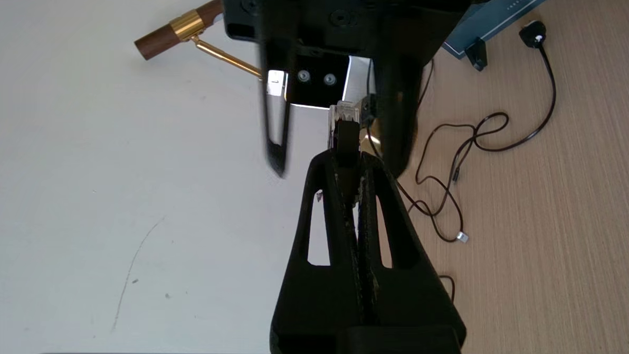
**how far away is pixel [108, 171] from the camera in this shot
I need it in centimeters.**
50.1 centimeters.

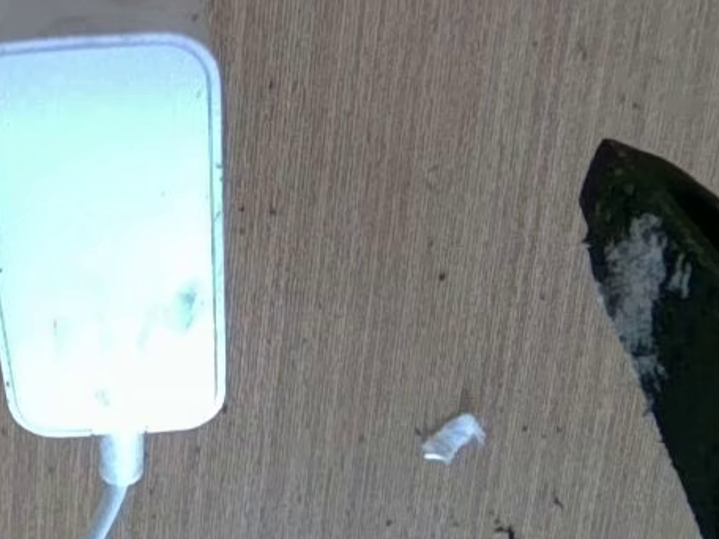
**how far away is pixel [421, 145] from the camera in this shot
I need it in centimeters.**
18.8 centimeters.

